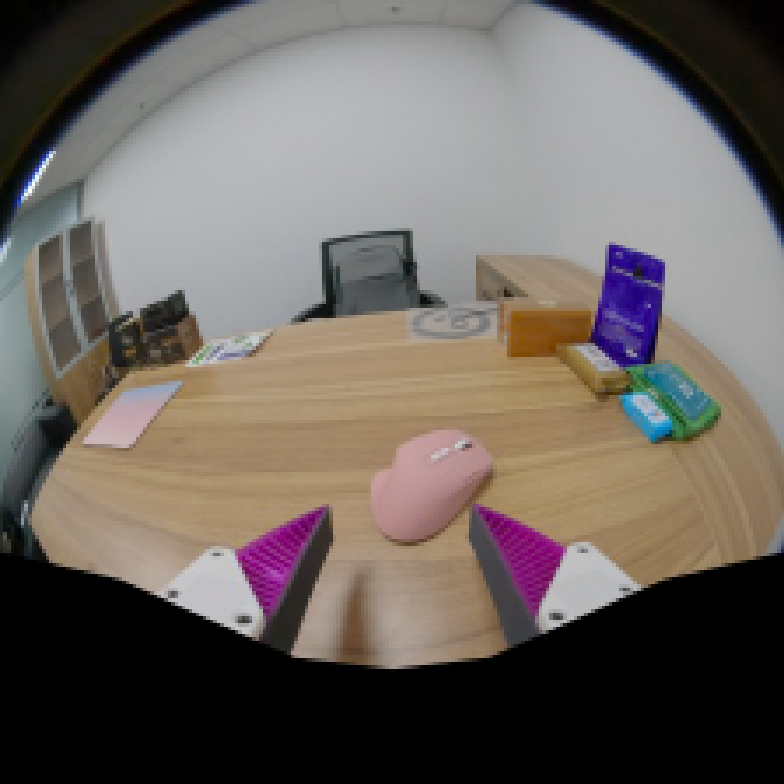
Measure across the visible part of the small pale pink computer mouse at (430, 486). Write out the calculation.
Real size ≈ 7.2 cm
Opposite edges: (395, 451), (457, 513)
Size in the image = √((457 − 395)² + (513 − 451)²) = 88 px
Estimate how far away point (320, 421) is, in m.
0.371
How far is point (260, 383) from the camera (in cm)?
47.6
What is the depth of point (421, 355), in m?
0.487
